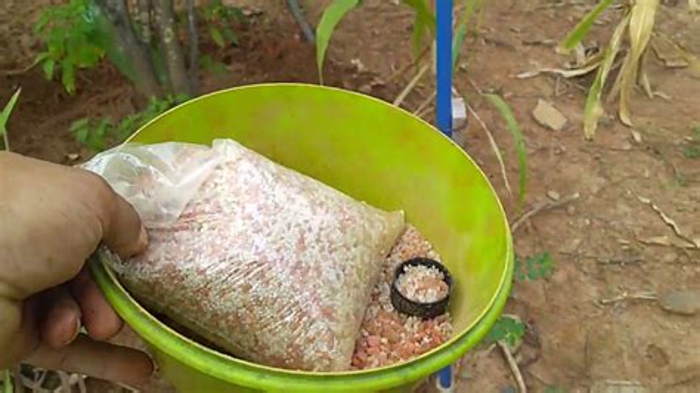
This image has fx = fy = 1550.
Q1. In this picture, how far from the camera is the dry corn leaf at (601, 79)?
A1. 1.89 m

